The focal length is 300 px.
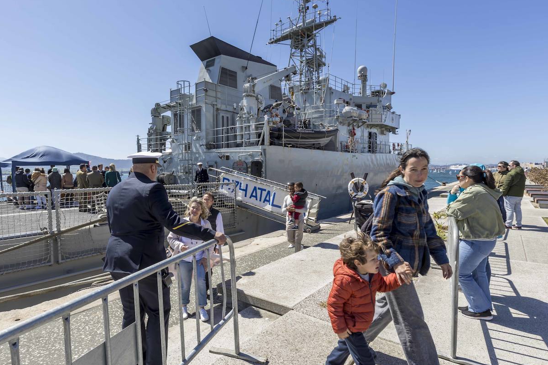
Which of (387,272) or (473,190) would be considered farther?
(473,190)

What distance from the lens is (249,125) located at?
41.9ft

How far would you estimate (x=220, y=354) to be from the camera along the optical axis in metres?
2.74

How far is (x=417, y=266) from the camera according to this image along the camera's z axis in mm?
2371

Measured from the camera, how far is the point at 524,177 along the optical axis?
294 inches

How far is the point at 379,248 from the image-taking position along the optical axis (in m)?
2.18

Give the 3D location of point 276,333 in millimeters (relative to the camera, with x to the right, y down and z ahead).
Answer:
(25, 1495, 2989)

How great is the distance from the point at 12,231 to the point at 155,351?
610 centimetres

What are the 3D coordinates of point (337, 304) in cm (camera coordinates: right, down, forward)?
(42, 83, 207)

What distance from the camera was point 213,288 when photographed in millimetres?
4572

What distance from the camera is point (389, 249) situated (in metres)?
2.21

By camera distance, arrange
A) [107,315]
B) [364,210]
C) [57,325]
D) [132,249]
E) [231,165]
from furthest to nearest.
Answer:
1. [231,165]
2. [364,210]
3. [57,325]
4. [132,249]
5. [107,315]

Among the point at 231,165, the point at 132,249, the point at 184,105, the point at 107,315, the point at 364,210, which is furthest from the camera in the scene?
the point at 184,105

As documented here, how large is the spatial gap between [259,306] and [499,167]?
7.03 meters

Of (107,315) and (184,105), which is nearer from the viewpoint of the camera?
(107,315)

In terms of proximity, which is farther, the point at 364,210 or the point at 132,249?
the point at 364,210

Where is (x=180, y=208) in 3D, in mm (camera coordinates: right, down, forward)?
(-2799, 751, 8857)

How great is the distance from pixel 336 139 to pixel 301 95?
548 centimetres

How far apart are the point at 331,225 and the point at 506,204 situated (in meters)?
4.41

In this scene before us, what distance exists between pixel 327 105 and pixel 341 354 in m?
18.2

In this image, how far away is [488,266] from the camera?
11.5 feet

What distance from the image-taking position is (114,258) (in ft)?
7.60

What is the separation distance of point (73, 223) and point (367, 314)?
7758 mm
